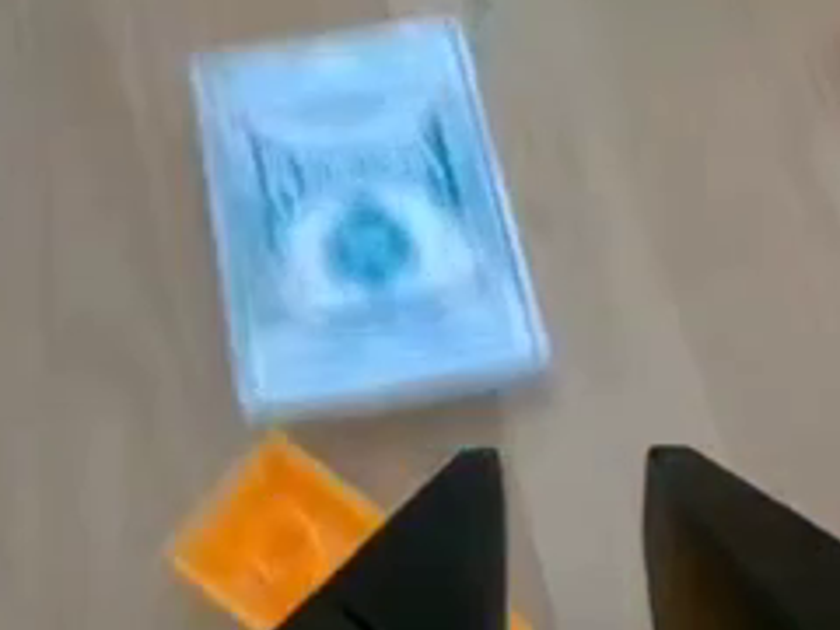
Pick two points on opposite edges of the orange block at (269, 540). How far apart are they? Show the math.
Actual size ~ 3.2 cm
Edges: (219, 601), (328, 469)
Size in the image = sqrt((328 - 219)**2 + (601 - 469)**2) = 171 px
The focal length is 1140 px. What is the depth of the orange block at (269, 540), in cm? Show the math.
Distance from the camera = focal length * actual size / size in the image = 1140 * 3.2 / 171 = 21.3 cm
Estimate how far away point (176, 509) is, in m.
0.241
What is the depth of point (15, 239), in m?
0.268
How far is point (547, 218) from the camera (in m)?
0.276
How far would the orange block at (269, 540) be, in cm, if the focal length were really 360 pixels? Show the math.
Distance from the camera = focal length * actual size / size in the image = 360 * 3.2 / 171 = 6.7 cm
